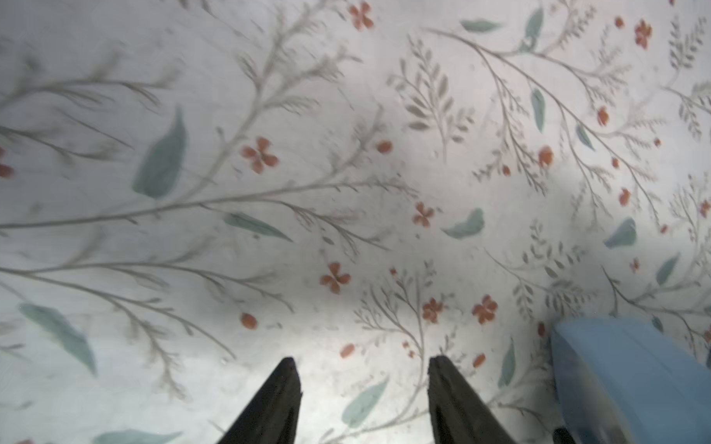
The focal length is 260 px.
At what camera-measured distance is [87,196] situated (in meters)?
0.097

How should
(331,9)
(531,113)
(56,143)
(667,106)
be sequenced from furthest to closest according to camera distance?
(667,106) → (531,113) → (331,9) → (56,143)

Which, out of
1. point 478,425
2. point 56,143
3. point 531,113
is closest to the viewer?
point 478,425

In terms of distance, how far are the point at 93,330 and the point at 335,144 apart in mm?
117

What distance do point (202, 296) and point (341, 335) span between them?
6.4 centimetres

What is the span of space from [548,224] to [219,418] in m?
0.199

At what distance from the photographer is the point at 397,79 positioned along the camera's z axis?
0.409ft

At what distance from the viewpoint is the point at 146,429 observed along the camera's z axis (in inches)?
4.23

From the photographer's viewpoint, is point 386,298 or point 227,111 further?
point 386,298

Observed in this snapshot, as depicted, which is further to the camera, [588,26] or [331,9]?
[588,26]

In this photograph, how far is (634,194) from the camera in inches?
6.96

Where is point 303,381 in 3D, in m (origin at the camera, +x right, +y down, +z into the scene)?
(-0.024, 0.071, 0.124)

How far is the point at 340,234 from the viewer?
12.3cm

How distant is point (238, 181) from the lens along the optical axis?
0.110 metres

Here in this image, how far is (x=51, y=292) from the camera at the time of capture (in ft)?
0.316

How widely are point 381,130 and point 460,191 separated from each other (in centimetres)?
5.3

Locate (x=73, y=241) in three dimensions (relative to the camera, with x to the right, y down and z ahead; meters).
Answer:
(-0.103, 0.007, 0.097)

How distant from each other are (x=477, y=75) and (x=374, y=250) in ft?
0.334

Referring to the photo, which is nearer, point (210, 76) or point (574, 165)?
point (210, 76)

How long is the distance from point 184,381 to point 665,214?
12.50 inches

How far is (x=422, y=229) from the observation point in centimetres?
13.4

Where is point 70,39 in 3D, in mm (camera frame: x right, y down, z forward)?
(-99, -59, 93)

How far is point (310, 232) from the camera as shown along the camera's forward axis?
0.391ft
